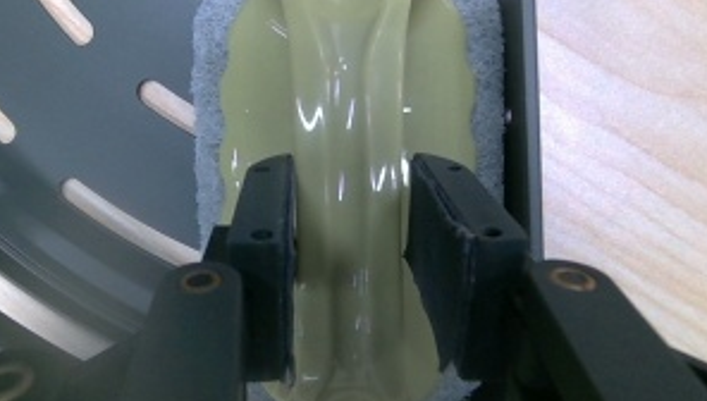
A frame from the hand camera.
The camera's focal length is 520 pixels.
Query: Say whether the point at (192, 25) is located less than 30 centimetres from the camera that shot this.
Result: Yep.
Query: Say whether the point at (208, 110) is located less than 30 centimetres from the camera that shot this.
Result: Yep.
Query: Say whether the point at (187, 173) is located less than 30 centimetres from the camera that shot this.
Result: Yep.
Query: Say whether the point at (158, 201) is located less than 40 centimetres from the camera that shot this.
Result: Yep.
